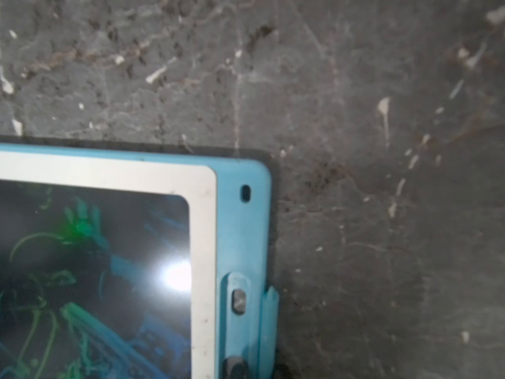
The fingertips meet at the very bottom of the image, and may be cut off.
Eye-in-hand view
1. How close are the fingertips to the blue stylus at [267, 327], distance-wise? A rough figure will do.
Distance is 2 centimeters.
